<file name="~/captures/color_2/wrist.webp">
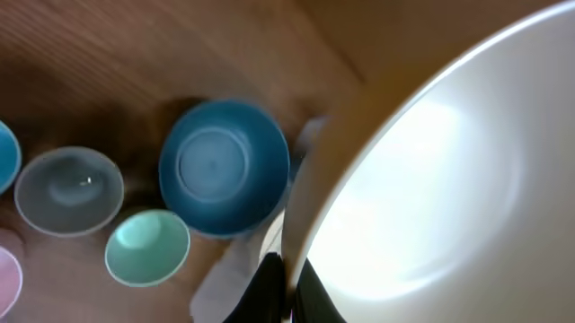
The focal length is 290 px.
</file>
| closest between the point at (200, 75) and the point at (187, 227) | the point at (187, 227) |
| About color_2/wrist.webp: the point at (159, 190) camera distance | 36.8 centimeters |
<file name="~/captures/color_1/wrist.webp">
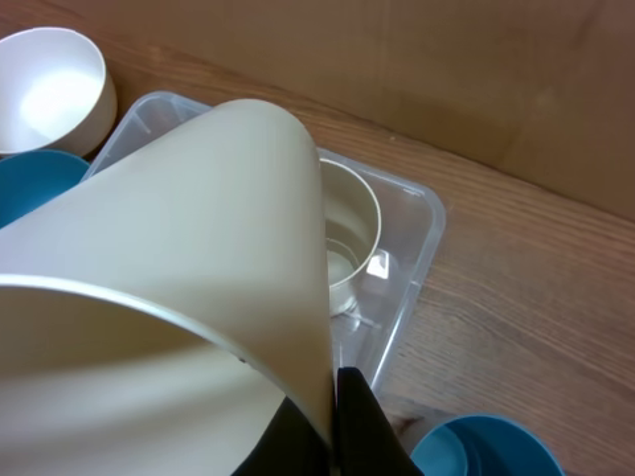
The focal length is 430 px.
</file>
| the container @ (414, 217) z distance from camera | 34.1 centimeters |
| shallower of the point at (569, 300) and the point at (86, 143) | the point at (569, 300) |
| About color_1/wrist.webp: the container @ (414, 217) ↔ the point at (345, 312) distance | 13.0 centimeters |
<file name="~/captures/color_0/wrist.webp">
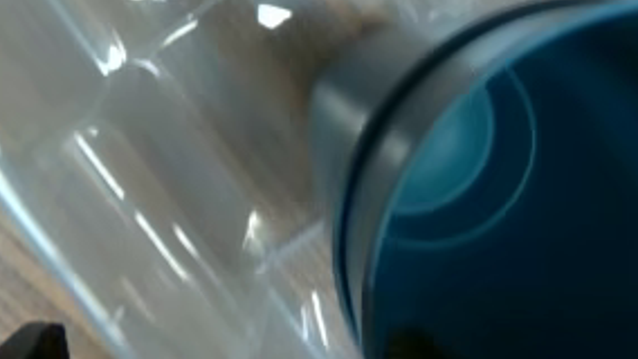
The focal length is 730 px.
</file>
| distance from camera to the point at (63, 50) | 29.3 centimeters |
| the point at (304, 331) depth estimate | 33.2 centimeters |
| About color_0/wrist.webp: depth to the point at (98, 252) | 31.6 centimeters |
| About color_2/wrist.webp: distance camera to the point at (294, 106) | 47.8 centimeters |
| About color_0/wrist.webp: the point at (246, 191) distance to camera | 31.5 centimeters |
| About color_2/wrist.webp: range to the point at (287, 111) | 47.2 centimeters |
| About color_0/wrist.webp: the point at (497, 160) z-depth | 27.8 centimeters |
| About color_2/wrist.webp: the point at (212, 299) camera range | 41.8 centimeters |
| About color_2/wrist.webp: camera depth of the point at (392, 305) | 15.7 centimeters |
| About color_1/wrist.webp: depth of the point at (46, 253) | 6.4 centimeters |
